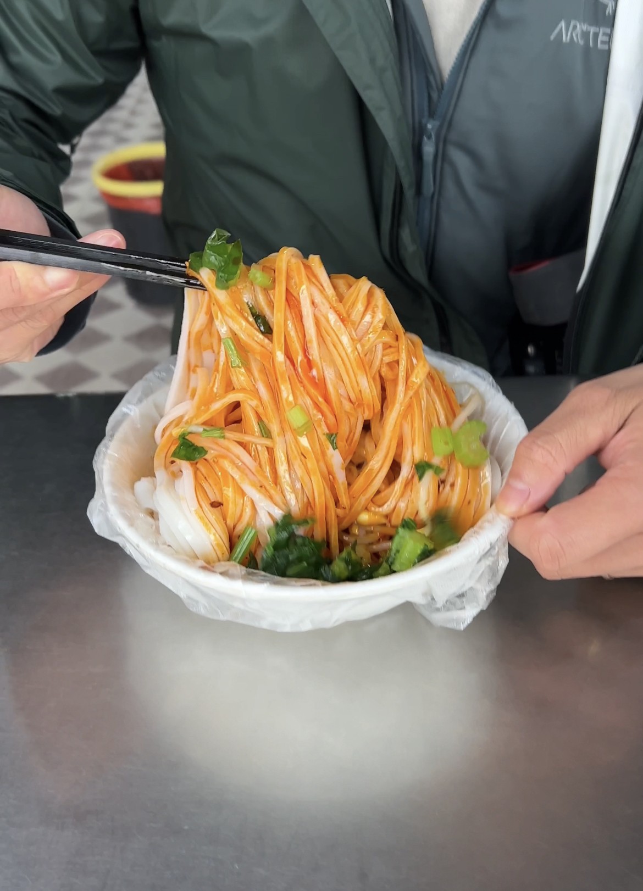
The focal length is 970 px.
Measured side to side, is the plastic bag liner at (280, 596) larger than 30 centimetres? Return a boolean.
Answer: false
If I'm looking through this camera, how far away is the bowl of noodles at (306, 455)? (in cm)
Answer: That's 39.9 centimetres.
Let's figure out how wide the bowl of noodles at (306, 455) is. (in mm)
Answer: Somewhere near 166 millimetres.
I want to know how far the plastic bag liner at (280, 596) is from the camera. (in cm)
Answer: 35.0 centimetres from the camera.
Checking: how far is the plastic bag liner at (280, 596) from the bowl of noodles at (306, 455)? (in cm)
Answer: They're about 7.1 centimetres apart.
